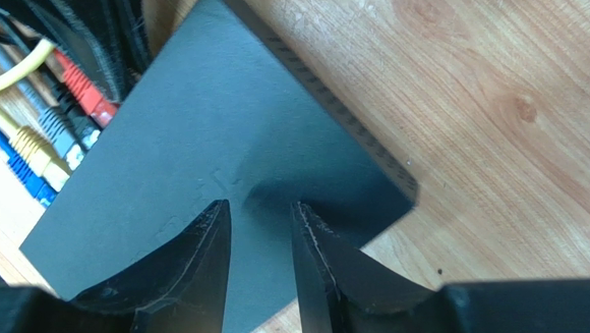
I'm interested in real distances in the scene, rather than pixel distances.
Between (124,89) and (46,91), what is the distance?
0.182 feet

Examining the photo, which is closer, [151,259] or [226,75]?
[151,259]

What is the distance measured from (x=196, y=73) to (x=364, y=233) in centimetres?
7.9

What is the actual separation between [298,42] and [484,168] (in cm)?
8.0

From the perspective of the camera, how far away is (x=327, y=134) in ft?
0.472

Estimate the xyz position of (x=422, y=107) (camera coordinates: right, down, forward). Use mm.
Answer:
(45, -21, 157)

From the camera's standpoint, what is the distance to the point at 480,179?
0.158 meters

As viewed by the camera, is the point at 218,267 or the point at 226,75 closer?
the point at 218,267

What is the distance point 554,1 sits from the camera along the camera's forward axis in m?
0.138

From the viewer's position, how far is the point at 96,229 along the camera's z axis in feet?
0.597

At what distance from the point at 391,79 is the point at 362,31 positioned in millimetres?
20

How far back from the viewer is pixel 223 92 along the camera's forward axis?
15.0 centimetres

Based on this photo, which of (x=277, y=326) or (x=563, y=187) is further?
(x=277, y=326)

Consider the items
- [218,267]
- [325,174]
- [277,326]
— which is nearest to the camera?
[218,267]

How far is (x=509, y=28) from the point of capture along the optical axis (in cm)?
14.3

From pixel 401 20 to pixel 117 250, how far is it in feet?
0.470

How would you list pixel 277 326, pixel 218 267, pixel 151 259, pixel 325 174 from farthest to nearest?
pixel 277 326
pixel 325 174
pixel 218 267
pixel 151 259

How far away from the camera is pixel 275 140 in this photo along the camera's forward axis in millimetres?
149

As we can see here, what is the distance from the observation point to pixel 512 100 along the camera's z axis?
148 mm

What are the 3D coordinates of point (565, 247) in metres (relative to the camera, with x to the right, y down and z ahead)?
(0.092, 0.028, 0.156)

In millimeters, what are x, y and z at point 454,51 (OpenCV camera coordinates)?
(53, -39, 150)

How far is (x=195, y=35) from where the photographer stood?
0.148m
